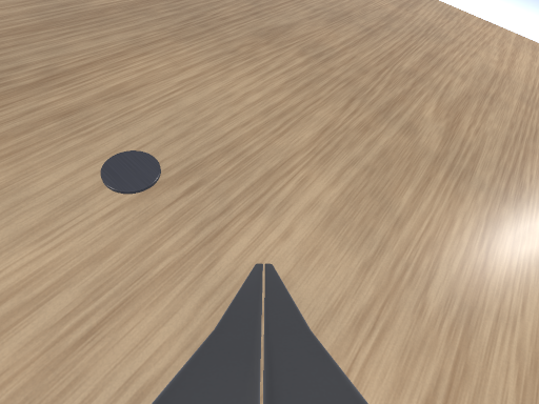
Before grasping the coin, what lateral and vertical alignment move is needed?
6.1 cm to the left, then 2.7 cm up

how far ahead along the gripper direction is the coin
3.8 cm

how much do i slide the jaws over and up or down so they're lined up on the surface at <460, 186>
11.5 cm to the right, then 0.9 cm up

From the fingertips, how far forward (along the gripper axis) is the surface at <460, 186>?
6.9 cm

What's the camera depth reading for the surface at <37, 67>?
17.1 cm

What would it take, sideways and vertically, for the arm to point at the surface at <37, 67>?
13.2 cm to the left, then 7.4 cm up

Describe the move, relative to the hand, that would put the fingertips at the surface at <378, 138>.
7.2 cm to the right, then 3.4 cm up, then 9.4 cm forward

